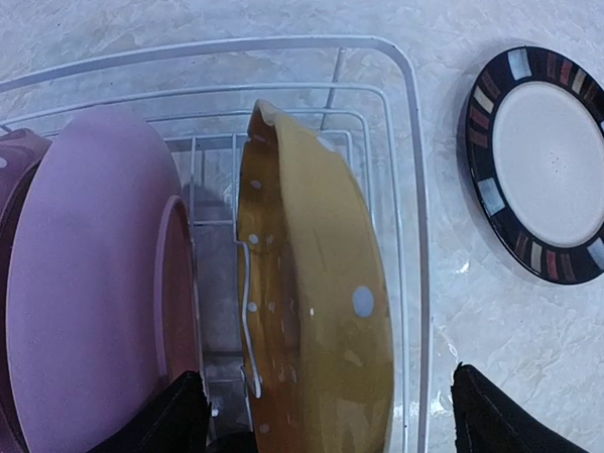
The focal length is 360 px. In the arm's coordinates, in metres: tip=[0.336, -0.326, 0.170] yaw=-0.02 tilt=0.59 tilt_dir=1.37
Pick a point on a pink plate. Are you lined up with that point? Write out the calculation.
Pink plate: at (84, 352)
Spot straight below the gripper: (328, 388)
Offset right in the picture ~ -0.056 m
Offset up in the picture ~ 0.017 m
Picture right, in the arm's axes = (cos(yaw), sin(yaw)) = (cos(-0.02), sin(-0.02)) = (1.000, -0.020)
Picture up, in the arm's axes = (-sin(yaw), cos(yaw)) = (0.020, 1.000)
Move = offset right * picture right + offset up * picture up = -0.056 * (1.000, -0.020) + 0.017 * (0.020, 1.000) = (-0.056, 0.018) m
Goal = tip + move = (0.336, -0.326) + (-0.056, 0.018) = (0.280, -0.308) m
Length of the move = sqrt((-0.056)**2 + 0.018**2) = 0.059 m
Lined up (within 0.02 m)? 0.059 >= 0.02, so no
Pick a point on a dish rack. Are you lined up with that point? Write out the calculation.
Dish rack: at (348, 86)
Spot straight below the gripper: (328, 388)
Offset right in the picture ~ 0.041 m
Offset up in the picture ~ 0.176 m
Picture right, in the arm's axes = (cos(yaw), sin(yaw)) = (cos(-0.02), sin(-0.02)) = (1.000, -0.020)
Picture up, in the arm's axes = (-sin(yaw), cos(yaw)) = (0.020, 1.000)
Move = offset right * picture right + offset up * picture up = 0.041 * (1.000, -0.020) + 0.176 * (0.020, 1.000) = (0.045, 0.175) m
Goal = tip + move = (0.336, -0.326) + (0.045, 0.175) = (0.381, -0.151) m
Length of the move = sqrt(0.045**2 + 0.175**2) = 0.181 m
Lined up (within 0.02 m)? 0.181 >= 0.02, so no
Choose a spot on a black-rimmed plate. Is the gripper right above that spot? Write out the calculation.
Black-rimmed plate: at (550, 150)
Spot straight below the gripper: (328, 388)
Offset right in the picture ~ 0.229 m
Offset up in the picture ~ 0.126 m
Picture right, in the arm's axes = (cos(yaw), sin(yaw)) = (cos(-0.02), sin(-0.02)) = (1.000, -0.020)
Picture up, in the arm's axes = (-sin(yaw), cos(yaw)) = (0.020, 1.000)
Move = offset right * picture right + offset up * picture up = 0.229 * (1.000, -0.020) + 0.126 * (0.020, 1.000) = (0.232, 0.121) m
Goal = tip + move = (0.336, -0.326) + (0.232, 0.121) = (0.568, -0.205) m
Length of the move = sqrt(0.232**2 + 0.121**2) = 0.262 m
Lined up (within 0.02 m)? 0.262 >= 0.02, so no
